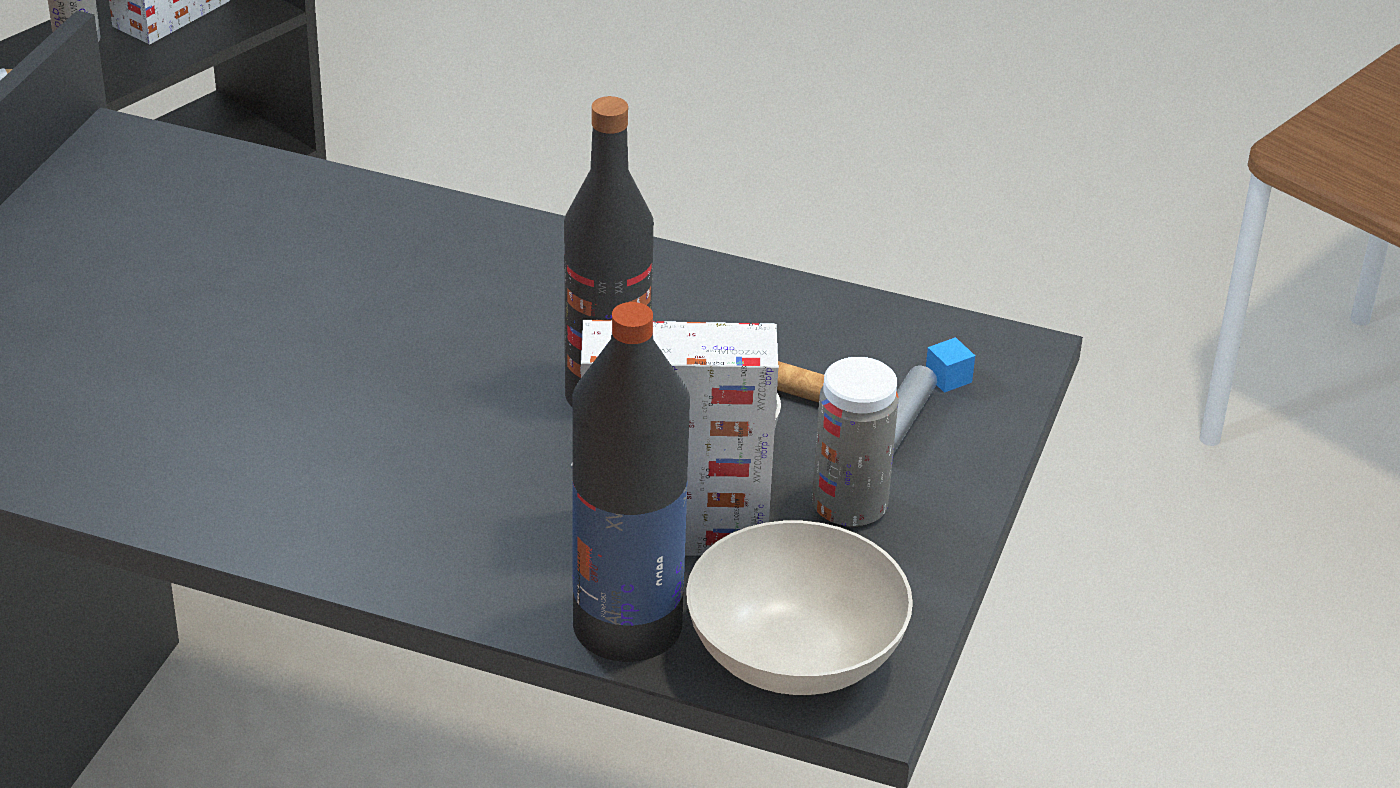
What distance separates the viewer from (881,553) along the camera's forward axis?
2.063 metres

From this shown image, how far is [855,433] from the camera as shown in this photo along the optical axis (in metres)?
2.105

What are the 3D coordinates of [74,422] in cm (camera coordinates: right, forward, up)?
(-54.5, 225.3, -2.5)

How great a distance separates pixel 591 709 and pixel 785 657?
1.056m

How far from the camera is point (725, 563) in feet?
6.807

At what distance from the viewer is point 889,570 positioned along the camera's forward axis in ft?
6.750

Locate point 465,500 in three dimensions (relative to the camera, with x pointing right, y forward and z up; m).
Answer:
(-0.198, 2.188, -0.090)

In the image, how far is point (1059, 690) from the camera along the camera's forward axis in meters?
3.118

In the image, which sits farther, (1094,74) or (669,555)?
(1094,74)

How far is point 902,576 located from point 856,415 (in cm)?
14.3

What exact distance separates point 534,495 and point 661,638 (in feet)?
0.716

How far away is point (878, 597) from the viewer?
6.778 ft

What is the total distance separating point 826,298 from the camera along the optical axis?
2.426 metres

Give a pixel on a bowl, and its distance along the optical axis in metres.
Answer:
(798, 606), 2.090 metres

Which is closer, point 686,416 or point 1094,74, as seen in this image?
point 686,416

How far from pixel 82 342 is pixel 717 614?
67.6 centimetres

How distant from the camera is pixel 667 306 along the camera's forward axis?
2409 millimetres

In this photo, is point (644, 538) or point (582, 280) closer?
point (644, 538)
